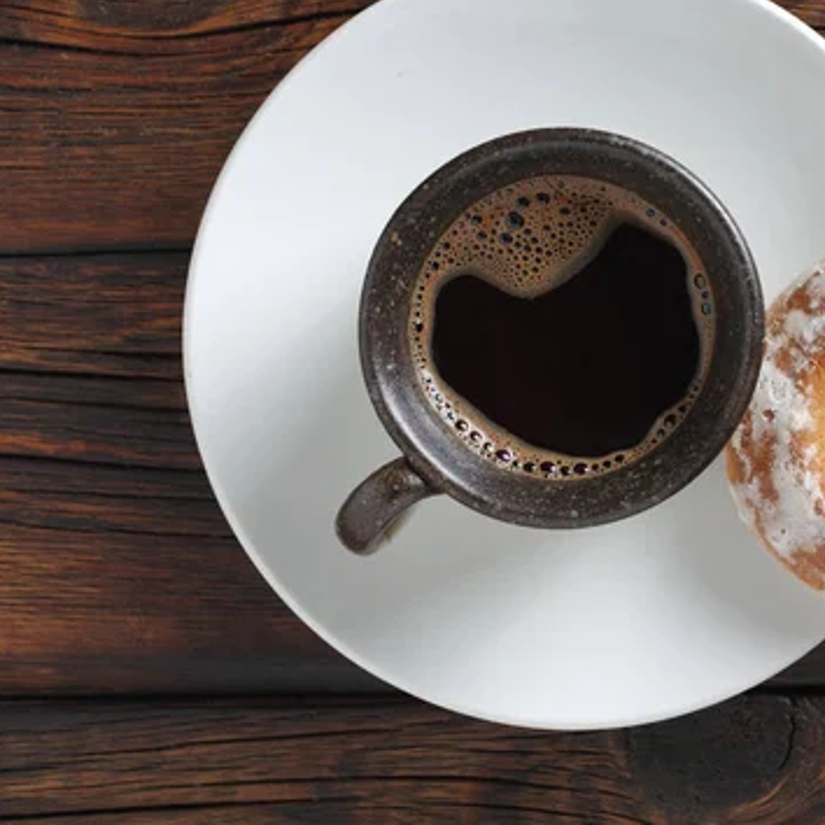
To grasp the ceramic coffee cup, the gripper must open about 7.8 cm.
Measured point to point, the ceramic coffee cup @ (555, 329) and the white plate @ (325, 231) are 5.2 cm apart.
